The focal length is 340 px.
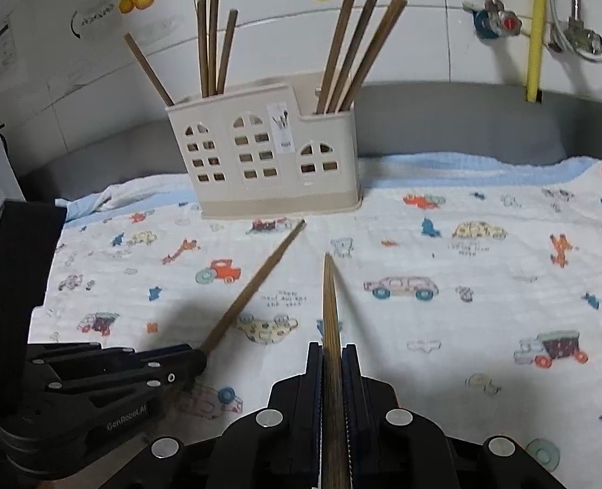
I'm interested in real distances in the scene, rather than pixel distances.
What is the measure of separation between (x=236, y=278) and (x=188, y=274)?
5.5 cm

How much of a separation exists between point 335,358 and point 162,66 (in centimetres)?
48.6

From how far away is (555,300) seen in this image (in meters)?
0.199

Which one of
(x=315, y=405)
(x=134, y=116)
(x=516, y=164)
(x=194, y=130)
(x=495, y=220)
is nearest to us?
(x=315, y=405)

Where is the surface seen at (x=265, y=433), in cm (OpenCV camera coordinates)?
(-0.9, 4.3, 6.7)

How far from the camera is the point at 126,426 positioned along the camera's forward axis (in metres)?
0.111

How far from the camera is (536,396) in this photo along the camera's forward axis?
14.6 cm

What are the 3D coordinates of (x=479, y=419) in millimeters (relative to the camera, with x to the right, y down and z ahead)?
(98, 96, 147)

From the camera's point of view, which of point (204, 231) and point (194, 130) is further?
point (204, 231)

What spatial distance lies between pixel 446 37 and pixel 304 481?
476 mm

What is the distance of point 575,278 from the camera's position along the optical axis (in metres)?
0.210

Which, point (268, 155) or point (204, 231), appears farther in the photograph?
point (204, 231)

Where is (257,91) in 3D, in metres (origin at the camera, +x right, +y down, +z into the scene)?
(-0.042, -0.141, 0.285)

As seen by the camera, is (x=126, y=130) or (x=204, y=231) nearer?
(x=204, y=231)

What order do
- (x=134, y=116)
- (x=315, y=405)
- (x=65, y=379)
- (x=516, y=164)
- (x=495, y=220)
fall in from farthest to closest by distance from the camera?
(x=134, y=116) > (x=516, y=164) > (x=495, y=220) > (x=65, y=379) > (x=315, y=405)

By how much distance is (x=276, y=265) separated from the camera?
0.295 metres

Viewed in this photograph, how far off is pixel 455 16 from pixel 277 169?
1.034 ft

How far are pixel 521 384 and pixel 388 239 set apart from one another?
174mm

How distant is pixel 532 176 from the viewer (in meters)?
0.361

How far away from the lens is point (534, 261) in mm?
236

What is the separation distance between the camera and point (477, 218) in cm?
29.5

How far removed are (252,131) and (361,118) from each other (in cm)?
16.9

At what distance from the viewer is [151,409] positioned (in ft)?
0.425
